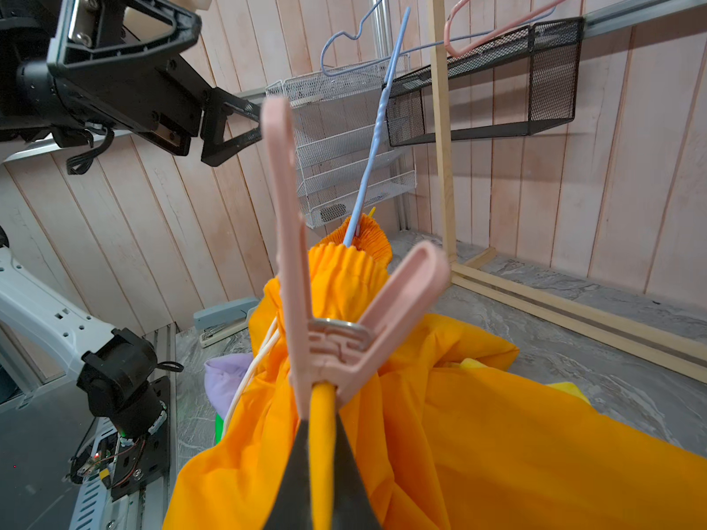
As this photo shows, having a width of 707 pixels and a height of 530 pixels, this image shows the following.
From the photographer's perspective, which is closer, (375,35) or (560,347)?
(560,347)

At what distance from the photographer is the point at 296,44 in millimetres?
697

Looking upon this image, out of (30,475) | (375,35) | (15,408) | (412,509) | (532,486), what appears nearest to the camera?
(412,509)

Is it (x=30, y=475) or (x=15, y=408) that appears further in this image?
(x=15, y=408)

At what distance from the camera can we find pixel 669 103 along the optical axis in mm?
454

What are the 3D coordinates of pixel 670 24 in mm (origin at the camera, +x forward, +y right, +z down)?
(429, 407, -290)

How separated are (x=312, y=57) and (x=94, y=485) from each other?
87.8 centimetres

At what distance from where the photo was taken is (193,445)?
1.324 ft

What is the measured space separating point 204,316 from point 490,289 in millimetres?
558

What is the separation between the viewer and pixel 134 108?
0.194 m

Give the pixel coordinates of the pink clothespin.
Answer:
(312, 324)

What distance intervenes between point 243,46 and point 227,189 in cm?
30.0

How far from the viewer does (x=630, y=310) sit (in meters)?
0.495

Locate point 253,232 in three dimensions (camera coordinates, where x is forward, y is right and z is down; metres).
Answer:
(0.762, -0.270, -0.081)

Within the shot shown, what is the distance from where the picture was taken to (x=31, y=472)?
405 mm

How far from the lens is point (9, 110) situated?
0.217 metres

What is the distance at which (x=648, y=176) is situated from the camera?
496 millimetres

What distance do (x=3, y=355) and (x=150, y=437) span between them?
43.0 cm
